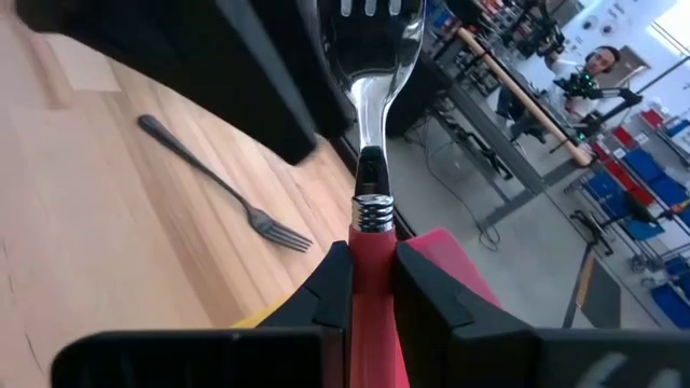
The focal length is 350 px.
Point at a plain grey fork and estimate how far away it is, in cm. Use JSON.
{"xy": [221, 184], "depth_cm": 35.0}
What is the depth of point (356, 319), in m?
0.099
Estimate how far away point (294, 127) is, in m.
0.100
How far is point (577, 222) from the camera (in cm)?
425.7
